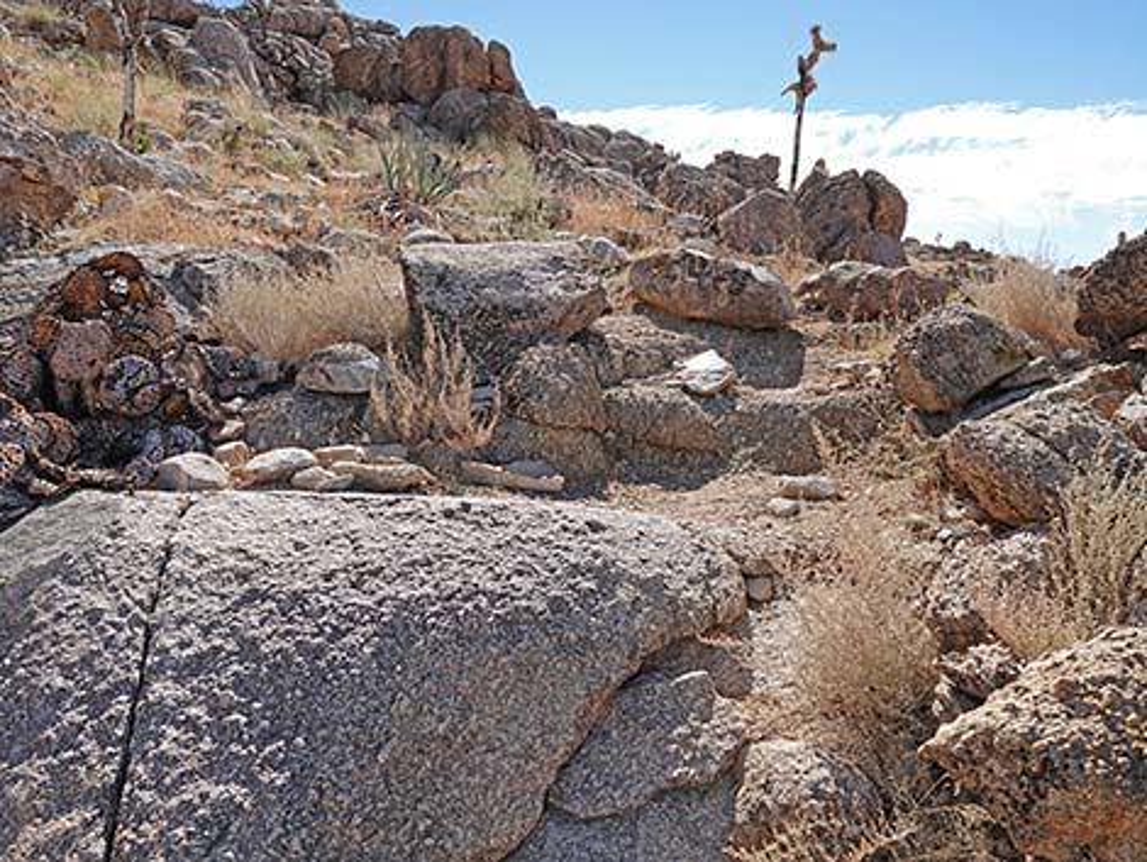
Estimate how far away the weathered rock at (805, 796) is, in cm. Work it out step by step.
Edges: (734, 798), (879, 799)
Physical size: about 37.9 cm
Apparent size = sqrt((879 - 734)^2 + (799 - 798)^2) = 145 px
Focal length: about 950 px
Depth = focal length * physical size / apparent size = 950 * 37.9 / 145 = 248.3 cm
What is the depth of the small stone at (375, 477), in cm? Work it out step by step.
Edges: (336, 472), (430, 473)
Physical size: about 36.4 cm
Apparent size = sqrt((430 - 336)^2 + (473 - 472)^2) = 94 px
Depth = focal length * physical size / apparent size = 950 * 36.4 / 94 = 367.9 cm
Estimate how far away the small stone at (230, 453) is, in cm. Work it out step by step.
Edges: (216, 460), (251, 448)
Physical size: about 14.9 cm
Apparent size = sqrt((251 - 216)^2 + (460 - 448)^2) = 37 px
Depth = focal length * physical size / apparent size = 950 * 14.9 / 37 = 382.6 cm
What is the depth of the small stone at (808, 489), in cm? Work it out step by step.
Edges: (777, 488), (840, 488)
Physical size: about 26.9 cm
Apparent size = 840 - 777 = 63 px
Depth = focal length * physical size / apparent size = 950 * 26.9 / 63 = 405.6 cm
